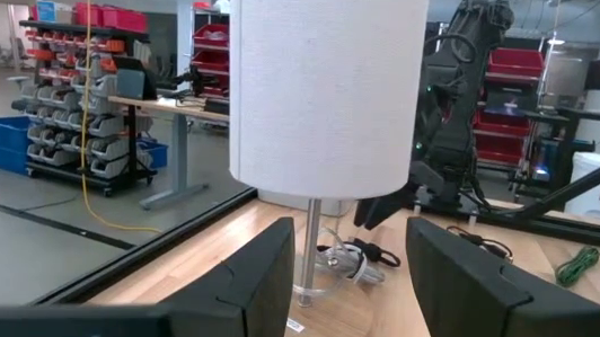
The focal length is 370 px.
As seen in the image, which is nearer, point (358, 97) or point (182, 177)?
point (358, 97)

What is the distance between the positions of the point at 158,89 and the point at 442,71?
2.501 m

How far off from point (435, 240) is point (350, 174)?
16.6 centimetres

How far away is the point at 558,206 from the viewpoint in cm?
64.8

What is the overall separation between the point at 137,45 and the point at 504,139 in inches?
147.77

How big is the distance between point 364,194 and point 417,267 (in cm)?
16.4

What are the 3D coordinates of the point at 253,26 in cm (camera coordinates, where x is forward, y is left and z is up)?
(24.3, 3.1, 9.4)

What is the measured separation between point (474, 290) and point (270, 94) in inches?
7.94

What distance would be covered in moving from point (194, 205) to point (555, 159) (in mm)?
3343

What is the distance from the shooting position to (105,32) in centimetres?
266.7

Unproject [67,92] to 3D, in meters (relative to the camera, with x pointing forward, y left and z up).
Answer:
(3.046, 1.882, 0.612)

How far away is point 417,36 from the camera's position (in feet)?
0.841

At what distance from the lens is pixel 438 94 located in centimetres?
53.0

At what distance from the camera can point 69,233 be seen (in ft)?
7.481

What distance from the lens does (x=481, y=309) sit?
6.5 centimetres

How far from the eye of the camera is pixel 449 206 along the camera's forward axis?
0.709 m

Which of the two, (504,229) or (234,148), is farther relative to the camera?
(504,229)

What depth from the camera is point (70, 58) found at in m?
3.059

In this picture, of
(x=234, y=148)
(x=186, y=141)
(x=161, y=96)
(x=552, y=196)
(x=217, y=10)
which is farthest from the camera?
(x=217, y=10)

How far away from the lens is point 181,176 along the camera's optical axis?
299.5cm

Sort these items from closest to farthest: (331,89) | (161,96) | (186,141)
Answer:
(331,89), (161,96), (186,141)

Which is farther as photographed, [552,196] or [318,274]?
[552,196]

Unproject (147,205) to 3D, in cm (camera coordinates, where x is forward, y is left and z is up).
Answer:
(275.3, 112.5, -27.6)
